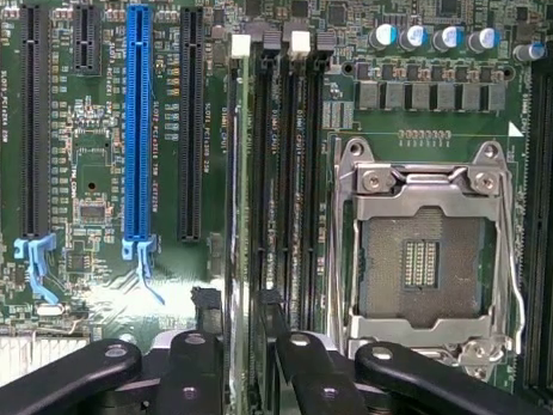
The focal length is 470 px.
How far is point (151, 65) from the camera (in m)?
0.185
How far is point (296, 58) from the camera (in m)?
0.175
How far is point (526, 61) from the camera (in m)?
0.192
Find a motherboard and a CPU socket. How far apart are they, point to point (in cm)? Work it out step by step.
Motherboard: pixel (143, 109), depth ~ 18.1 cm
CPU socket: pixel (430, 282), depth ~ 19.3 cm
Difference in the image plane ~ 13.6 cm
Depth difference = 19.3 - 18.1 = 1.2 cm
Total distance = sqrt(difference in the image plane**2 + depth difference**2) = sqrt(13.6**2 + 1.2**2) = 13.7 cm
